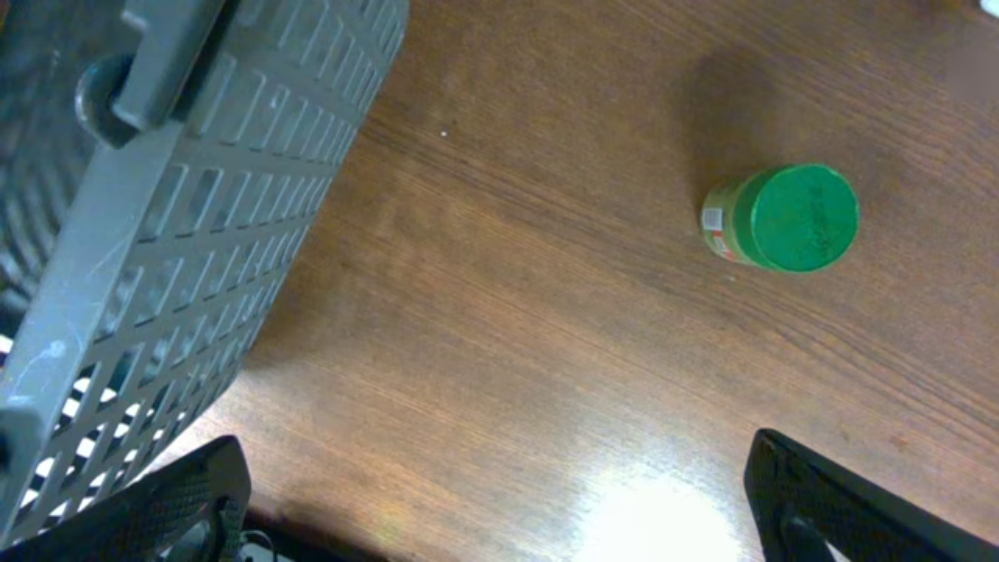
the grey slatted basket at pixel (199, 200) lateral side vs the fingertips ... left
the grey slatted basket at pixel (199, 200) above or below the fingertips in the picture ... above
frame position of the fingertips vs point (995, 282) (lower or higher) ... lower
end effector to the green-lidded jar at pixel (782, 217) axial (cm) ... 22
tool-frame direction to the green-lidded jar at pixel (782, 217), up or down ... down
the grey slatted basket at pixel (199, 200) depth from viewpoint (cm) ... 18
